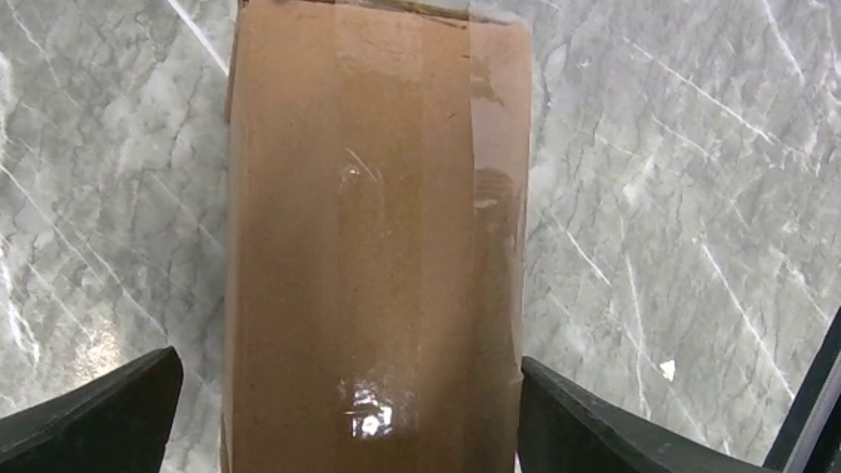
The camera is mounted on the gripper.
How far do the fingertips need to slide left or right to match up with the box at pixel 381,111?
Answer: right: 0.4 inches
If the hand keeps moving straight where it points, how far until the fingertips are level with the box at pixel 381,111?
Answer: 0.8 inches
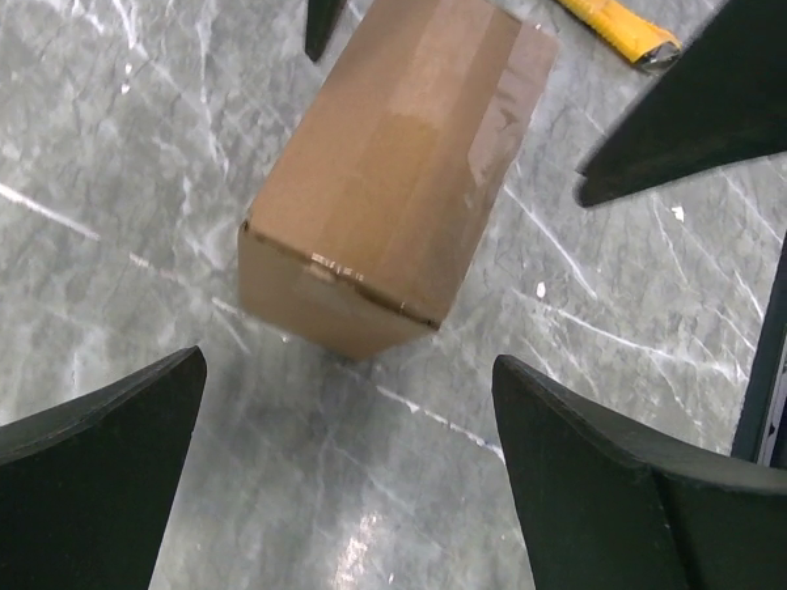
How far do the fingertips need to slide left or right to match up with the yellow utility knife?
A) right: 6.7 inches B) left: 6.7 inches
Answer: A) right: 6.7 inches
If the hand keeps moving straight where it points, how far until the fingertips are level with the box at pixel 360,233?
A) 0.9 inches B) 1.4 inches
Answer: A) 0.9 inches
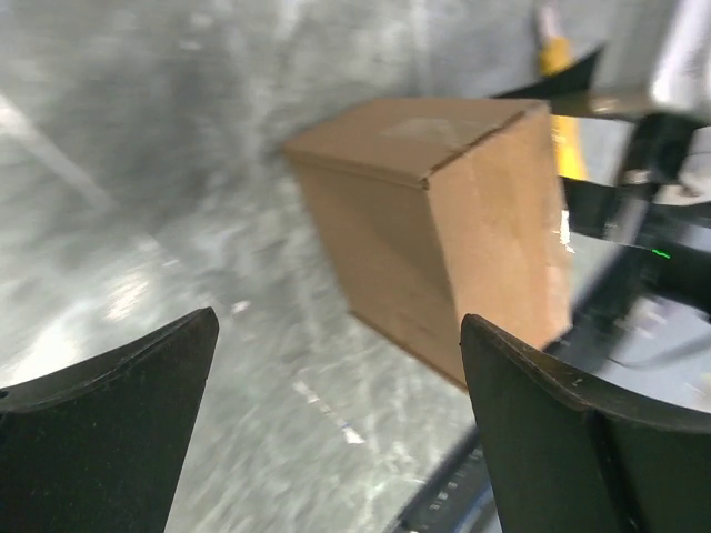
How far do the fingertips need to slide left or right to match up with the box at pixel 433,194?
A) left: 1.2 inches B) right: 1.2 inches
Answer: B) right: 1.2 inches
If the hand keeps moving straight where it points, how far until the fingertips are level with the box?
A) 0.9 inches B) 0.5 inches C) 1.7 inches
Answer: A) 0.9 inches
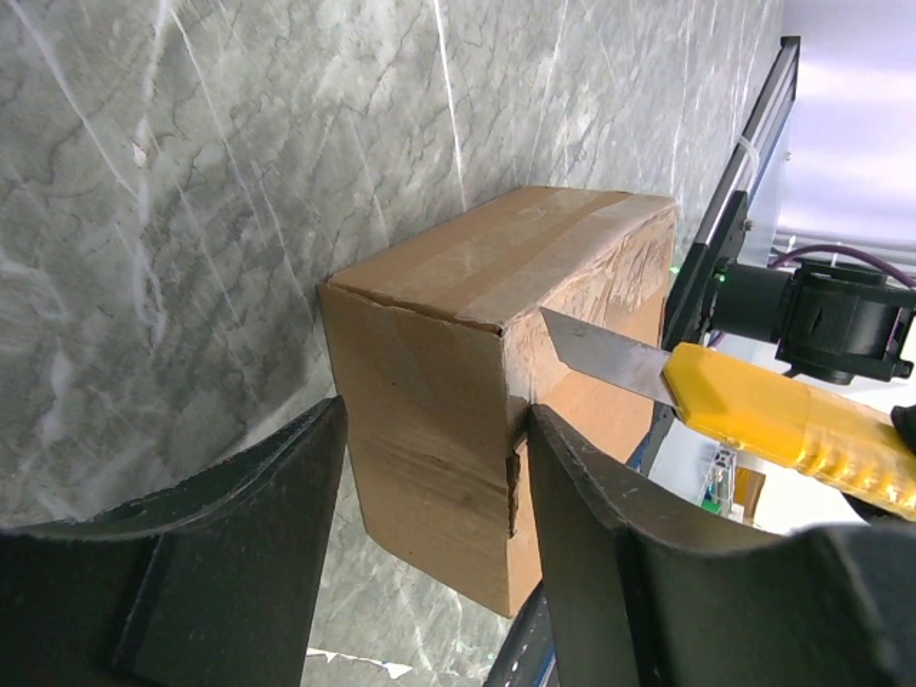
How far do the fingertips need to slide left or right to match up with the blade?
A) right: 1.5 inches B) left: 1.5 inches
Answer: A) right: 1.5 inches
